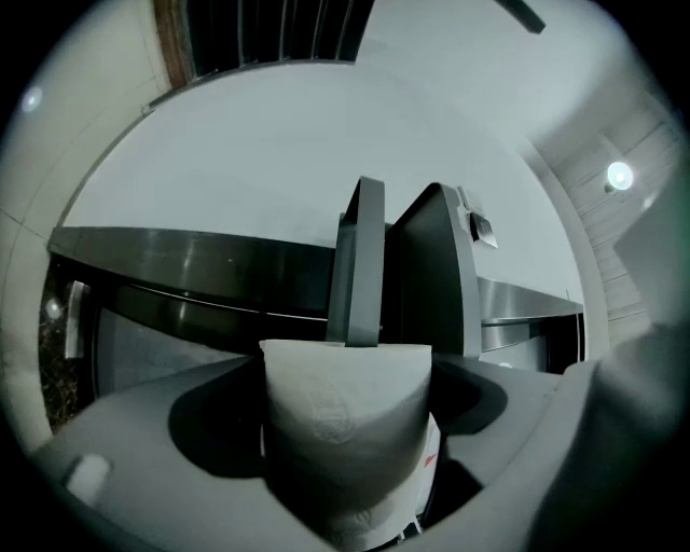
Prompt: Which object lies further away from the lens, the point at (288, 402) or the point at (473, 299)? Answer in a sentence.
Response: Depth comparison of the point at (288, 402) and the point at (473, 299): the farther is the point at (473, 299).

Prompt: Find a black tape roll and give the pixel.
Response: This photo doesn't show any black tape roll.

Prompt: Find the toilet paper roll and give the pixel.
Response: (345, 415)

